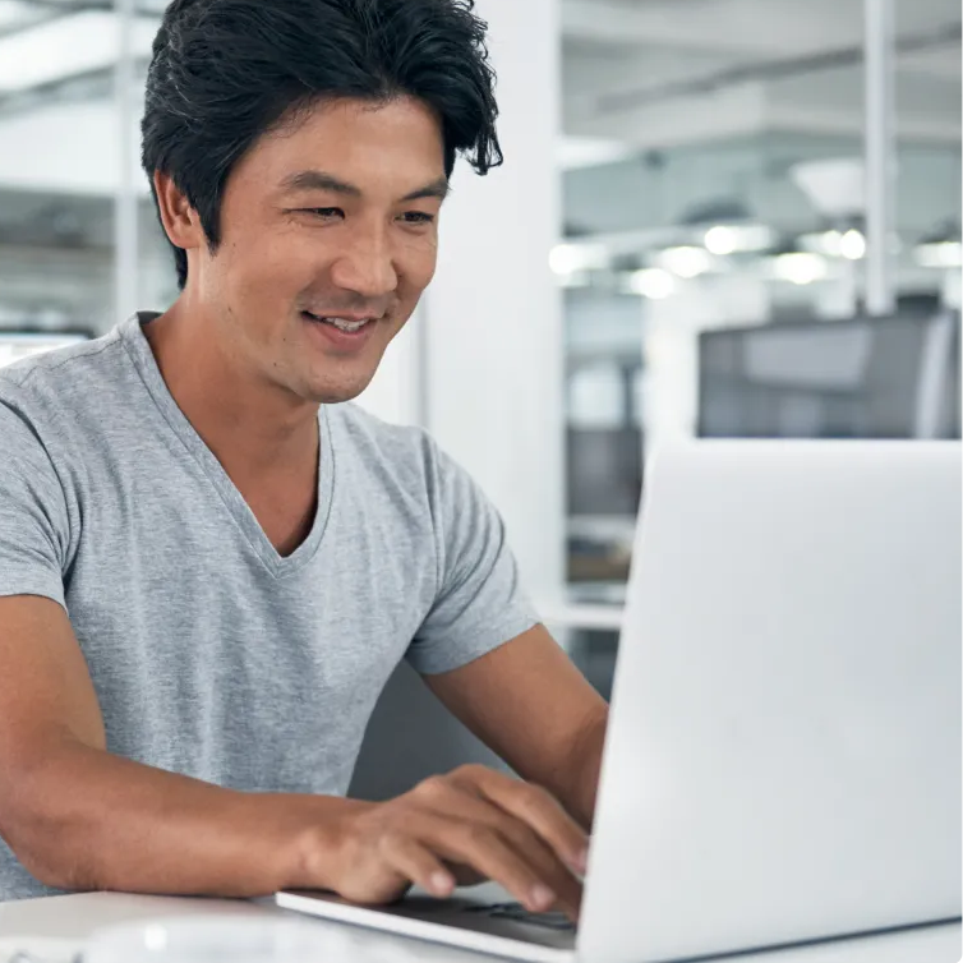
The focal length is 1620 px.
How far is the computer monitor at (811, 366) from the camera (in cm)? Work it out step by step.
Edge pixels: (698, 373), (956, 373)
Actual size ≈ 39.1 cm
Size in the image = 956 - 698 = 258 px
Depth = focal length · actual size / size in the image = 1620 · 39.1 / 258 = 245.5 cm
